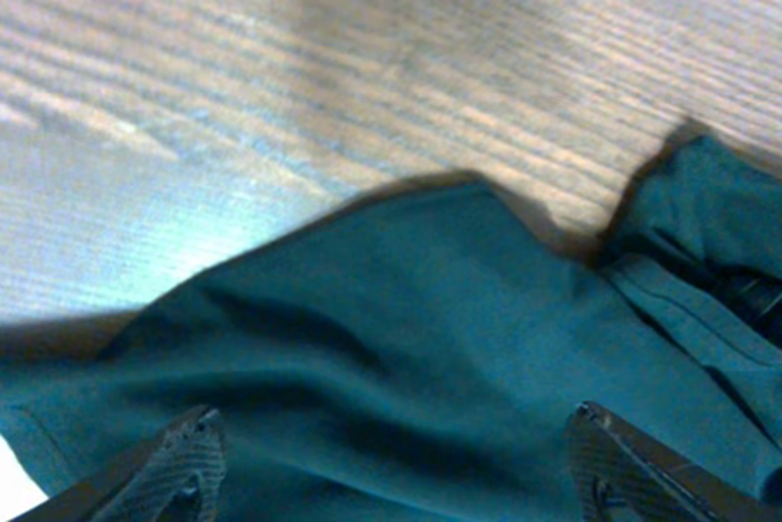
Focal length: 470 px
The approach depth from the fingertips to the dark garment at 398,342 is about 5.7 inches.
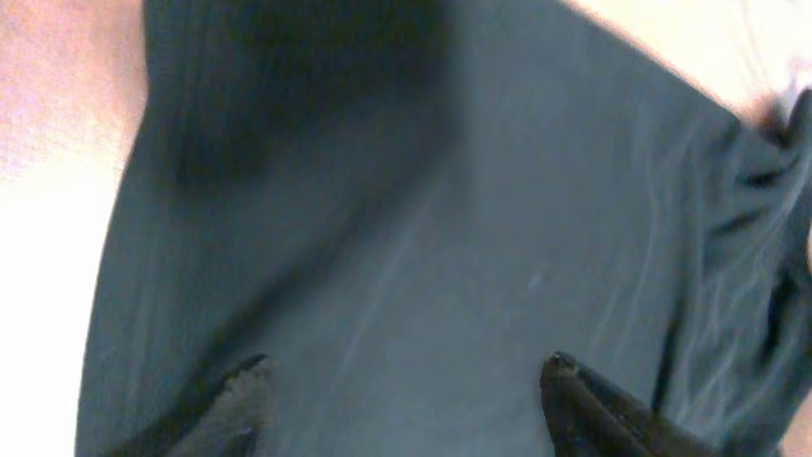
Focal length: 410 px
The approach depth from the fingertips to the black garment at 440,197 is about 4.6 inches.
